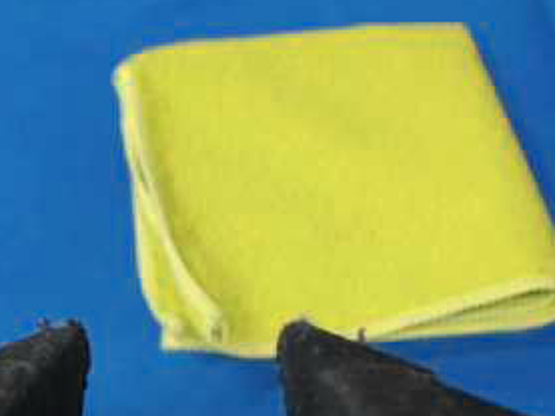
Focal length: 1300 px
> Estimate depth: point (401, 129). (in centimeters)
49.5 cm
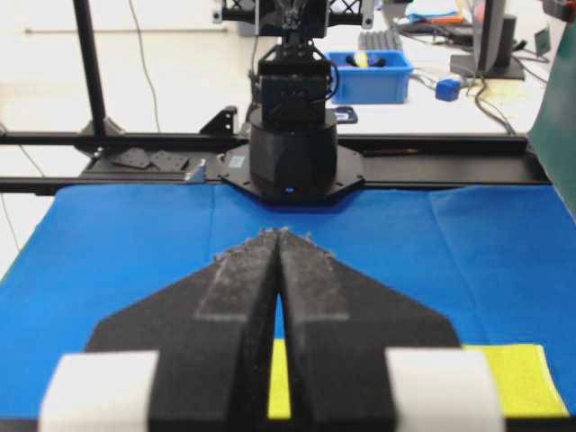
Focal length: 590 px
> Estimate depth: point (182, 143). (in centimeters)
87.2 cm
